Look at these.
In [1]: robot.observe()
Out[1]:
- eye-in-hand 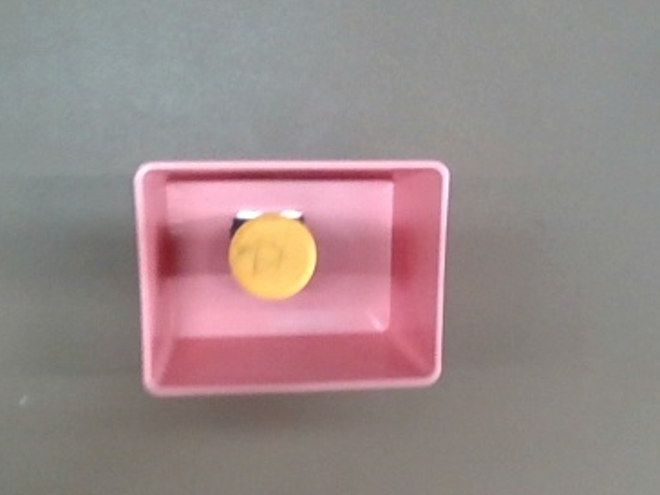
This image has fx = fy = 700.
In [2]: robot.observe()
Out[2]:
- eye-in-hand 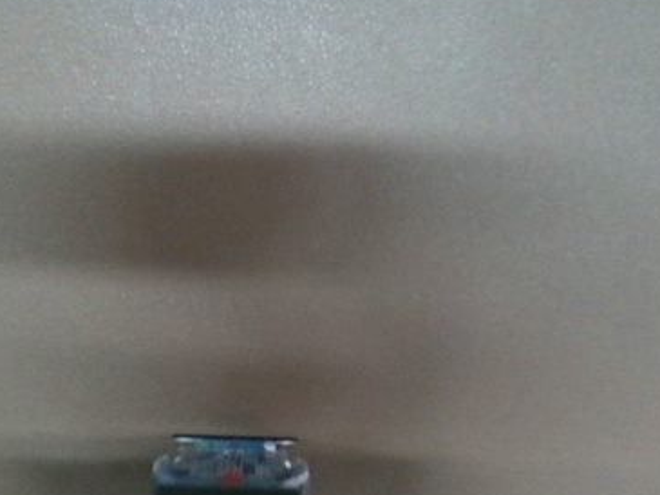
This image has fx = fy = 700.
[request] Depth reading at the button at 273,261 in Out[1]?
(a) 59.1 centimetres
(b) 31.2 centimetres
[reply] b
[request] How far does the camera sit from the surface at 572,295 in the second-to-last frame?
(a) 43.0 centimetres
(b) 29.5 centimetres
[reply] a
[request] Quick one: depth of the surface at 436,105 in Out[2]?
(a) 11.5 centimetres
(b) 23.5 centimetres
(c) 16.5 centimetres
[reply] c
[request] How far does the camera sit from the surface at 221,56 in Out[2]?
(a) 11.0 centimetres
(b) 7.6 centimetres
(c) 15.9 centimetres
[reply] c
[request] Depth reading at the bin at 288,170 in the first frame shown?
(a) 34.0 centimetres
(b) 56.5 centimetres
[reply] a
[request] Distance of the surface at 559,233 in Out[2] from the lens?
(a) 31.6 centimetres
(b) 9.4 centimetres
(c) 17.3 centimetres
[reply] c
